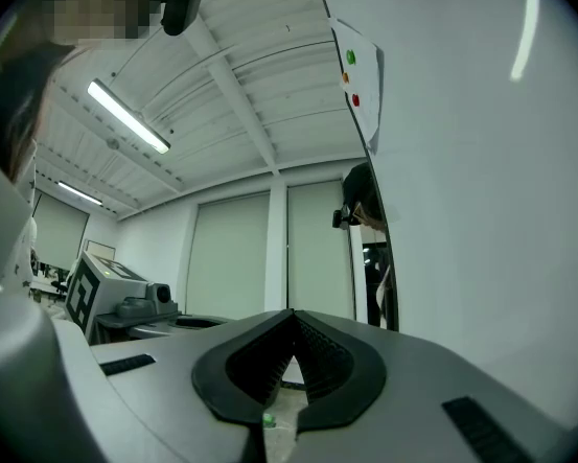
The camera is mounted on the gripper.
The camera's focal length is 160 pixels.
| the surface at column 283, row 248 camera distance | 1.87 metres |
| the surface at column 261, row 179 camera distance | 2.21 metres |
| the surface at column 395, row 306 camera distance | 0.22 metres |
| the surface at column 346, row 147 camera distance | 1.77 metres |
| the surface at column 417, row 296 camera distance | 0.15 metres |
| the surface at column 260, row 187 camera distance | 2.19 metres |
